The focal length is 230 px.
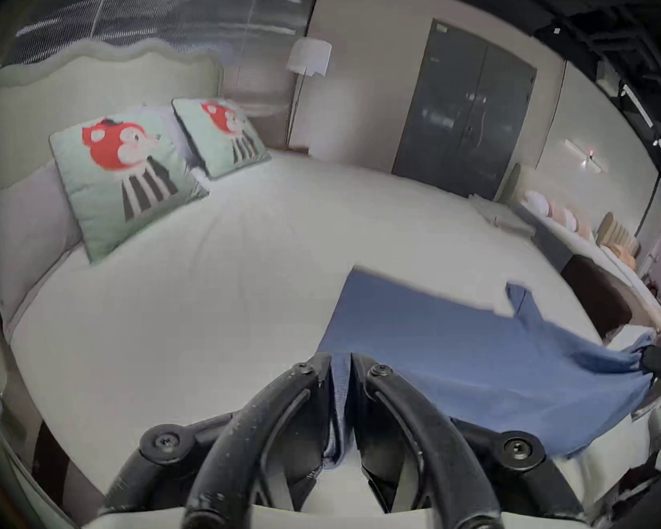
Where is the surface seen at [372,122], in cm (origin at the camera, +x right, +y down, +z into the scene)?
(46.4, -165.6, 230.2)

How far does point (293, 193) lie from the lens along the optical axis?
2.460ft

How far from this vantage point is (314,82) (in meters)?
2.120

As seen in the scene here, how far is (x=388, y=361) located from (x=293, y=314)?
0.164 m

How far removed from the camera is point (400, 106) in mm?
2121

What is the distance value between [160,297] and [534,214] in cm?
289.9

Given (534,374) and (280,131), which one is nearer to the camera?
(534,374)

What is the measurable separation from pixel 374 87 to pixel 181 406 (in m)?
2.929

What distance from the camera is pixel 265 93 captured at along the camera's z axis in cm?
168.7

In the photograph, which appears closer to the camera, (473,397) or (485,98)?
(473,397)

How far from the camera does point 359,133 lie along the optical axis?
2408 mm

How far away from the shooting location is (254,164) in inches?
37.46

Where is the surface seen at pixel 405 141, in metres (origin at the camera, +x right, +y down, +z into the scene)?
(0.872, -1.460, 2.354)

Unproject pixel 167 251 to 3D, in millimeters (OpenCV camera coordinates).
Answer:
(-355, -26, 418)

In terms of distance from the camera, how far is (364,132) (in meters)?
2.388

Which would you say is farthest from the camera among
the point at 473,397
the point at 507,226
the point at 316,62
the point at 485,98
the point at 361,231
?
the point at 485,98

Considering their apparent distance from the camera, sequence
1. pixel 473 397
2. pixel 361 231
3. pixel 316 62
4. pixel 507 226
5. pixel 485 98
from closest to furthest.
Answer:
1. pixel 473 397
2. pixel 361 231
3. pixel 507 226
4. pixel 316 62
5. pixel 485 98

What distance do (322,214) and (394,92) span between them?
7.834ft

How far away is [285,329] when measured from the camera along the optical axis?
331 millimetres

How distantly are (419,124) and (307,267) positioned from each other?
8.580 ft

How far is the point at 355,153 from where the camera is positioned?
2561mm

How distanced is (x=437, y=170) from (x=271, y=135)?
6.513 ft

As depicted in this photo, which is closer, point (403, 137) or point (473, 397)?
point (473, 397)
